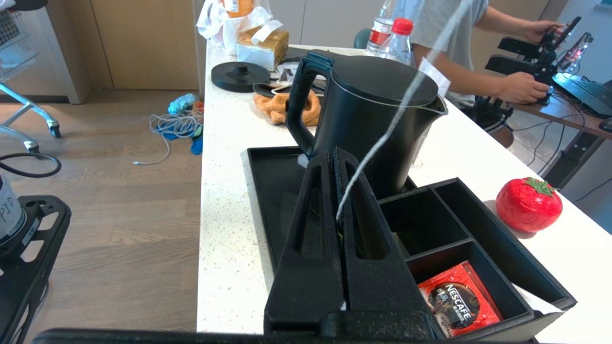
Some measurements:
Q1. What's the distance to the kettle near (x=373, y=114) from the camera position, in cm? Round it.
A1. 31

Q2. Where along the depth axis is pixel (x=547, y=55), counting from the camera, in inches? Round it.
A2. 44

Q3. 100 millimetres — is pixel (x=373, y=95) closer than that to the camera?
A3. no

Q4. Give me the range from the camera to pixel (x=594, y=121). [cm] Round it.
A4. 93

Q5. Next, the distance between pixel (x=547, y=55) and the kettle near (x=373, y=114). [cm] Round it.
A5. 121

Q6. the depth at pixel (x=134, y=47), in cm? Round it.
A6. 207

